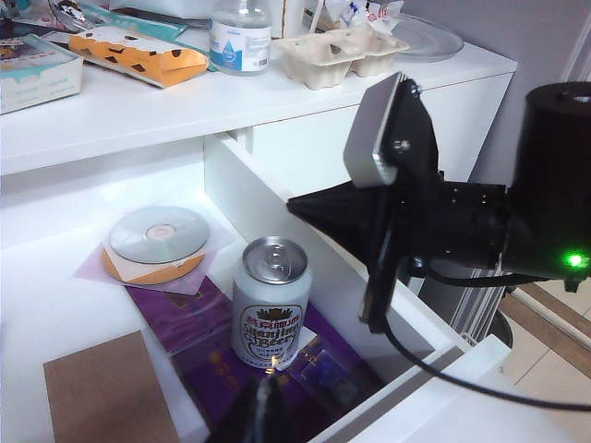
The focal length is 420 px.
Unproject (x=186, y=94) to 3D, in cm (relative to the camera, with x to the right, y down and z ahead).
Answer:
(-14.7, -16.1, 53.0)

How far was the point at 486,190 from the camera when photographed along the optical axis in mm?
267

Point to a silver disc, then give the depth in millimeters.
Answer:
(160, 233), 540 millimeters

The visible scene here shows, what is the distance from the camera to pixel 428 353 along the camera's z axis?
0.332 metres

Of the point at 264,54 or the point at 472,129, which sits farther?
the point at 472,129

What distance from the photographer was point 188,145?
1.863ft

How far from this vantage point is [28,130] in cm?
41.9

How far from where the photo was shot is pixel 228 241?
550 mm

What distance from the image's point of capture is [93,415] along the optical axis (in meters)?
0.334

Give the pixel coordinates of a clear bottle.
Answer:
(239, 37)

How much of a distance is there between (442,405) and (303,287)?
0.434 feet

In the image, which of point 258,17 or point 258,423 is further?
point 258,17

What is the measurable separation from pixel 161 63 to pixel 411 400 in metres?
0.453

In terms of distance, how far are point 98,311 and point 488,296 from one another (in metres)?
0.979

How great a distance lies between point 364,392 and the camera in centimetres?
38.0

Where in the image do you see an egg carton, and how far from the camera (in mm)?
(338, 52), 615 mm

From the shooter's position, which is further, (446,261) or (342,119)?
(342,119)

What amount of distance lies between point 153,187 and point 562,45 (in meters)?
0.739

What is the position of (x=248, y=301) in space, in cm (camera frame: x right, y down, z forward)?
(-4.4, 6.4, 33.9)

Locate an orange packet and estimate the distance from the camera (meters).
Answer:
[138,55], 0.506 meters

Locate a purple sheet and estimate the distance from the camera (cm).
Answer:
[180,318], 43.5 cm

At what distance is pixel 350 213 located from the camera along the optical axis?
0.292 meters
